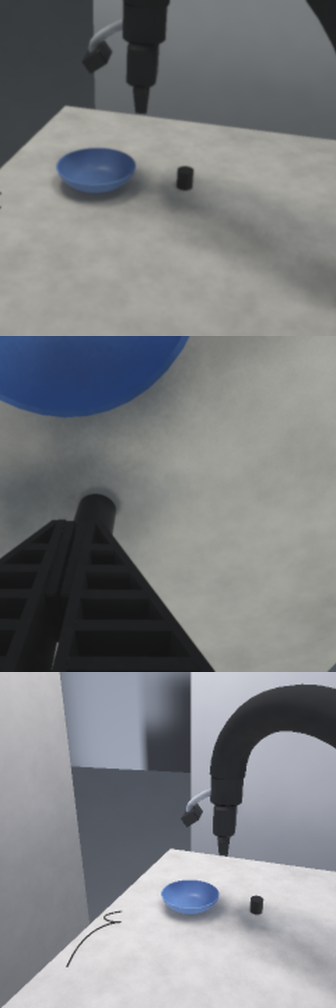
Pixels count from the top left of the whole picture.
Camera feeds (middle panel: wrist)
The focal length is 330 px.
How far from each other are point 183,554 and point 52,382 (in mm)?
154

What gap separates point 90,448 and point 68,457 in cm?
1.6

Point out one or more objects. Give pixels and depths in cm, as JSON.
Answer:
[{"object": "cylinder", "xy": [96, 509], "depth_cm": 20.3}]

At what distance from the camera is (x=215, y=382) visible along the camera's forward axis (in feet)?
0.590

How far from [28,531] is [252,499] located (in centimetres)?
16.2

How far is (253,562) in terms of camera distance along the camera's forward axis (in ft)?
0.852

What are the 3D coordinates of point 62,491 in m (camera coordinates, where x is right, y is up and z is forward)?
(-0.071, 0.008, 0.216)

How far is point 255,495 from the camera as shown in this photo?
223mm

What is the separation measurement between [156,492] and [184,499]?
0.020 meters

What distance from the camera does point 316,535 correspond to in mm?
246

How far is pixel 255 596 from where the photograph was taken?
283 mm

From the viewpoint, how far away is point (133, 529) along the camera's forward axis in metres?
0.237

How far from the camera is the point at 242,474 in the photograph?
0.214 meters

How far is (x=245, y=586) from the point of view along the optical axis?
0.904ft

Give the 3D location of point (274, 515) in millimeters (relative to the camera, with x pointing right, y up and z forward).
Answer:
(74, -8, 234)
